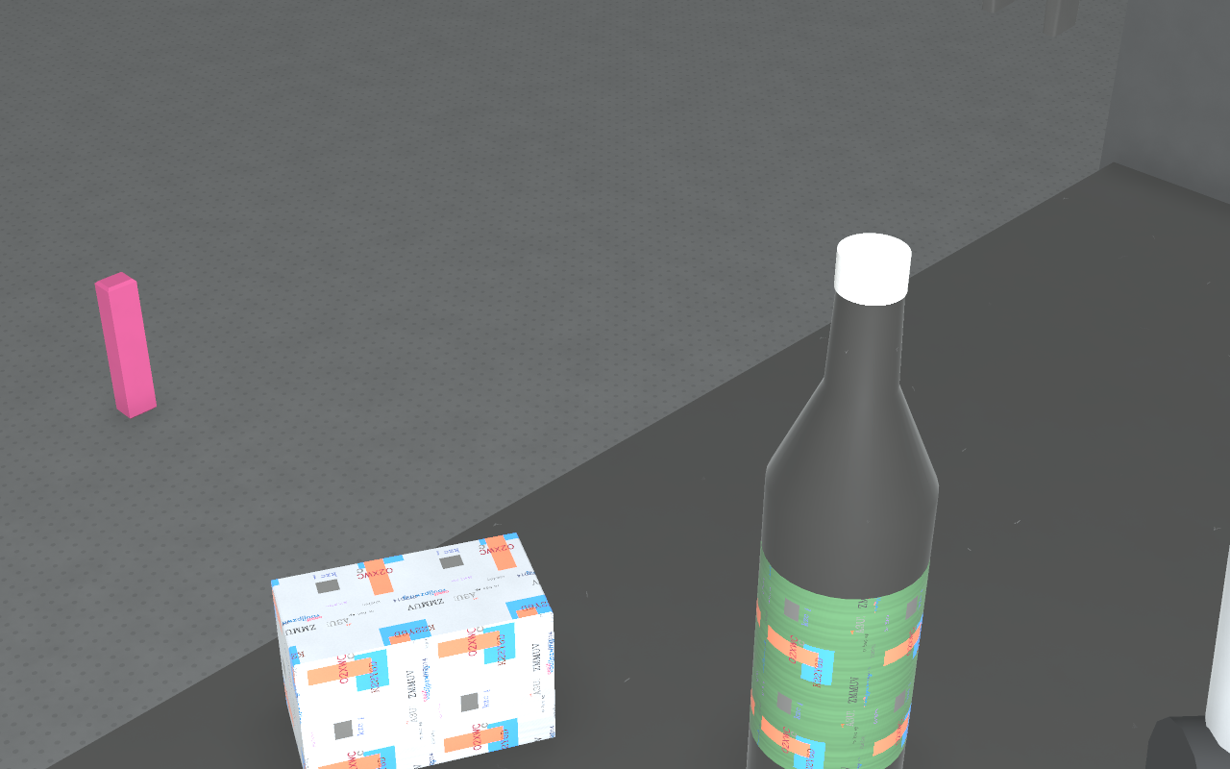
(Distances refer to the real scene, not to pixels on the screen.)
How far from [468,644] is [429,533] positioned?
143.2cm

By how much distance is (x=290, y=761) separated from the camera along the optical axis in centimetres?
89.4

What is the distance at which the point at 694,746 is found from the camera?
90.4 centimetres

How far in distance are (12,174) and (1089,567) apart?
252.9 cm

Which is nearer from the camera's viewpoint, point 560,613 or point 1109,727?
point 1109,727

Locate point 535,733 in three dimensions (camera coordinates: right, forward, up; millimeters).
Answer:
(-40, 903, -177)

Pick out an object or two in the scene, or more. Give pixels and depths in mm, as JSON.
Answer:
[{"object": "box", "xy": [417, 657], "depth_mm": 850}]

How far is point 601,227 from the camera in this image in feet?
9.75

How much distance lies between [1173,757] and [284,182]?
2.57 m

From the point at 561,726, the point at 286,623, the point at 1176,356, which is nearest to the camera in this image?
the point at 286,623

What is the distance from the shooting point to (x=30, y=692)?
6.648 feet

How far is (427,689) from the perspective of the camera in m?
0.86

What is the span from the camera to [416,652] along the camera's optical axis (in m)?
0.85

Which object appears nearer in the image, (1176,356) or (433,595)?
(433,595)

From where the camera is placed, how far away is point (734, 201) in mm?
3055

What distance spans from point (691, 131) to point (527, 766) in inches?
98.20

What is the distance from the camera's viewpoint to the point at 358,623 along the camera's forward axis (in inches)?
33.67

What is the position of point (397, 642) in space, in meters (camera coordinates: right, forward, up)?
(-0.103, 0.844, -0.122)
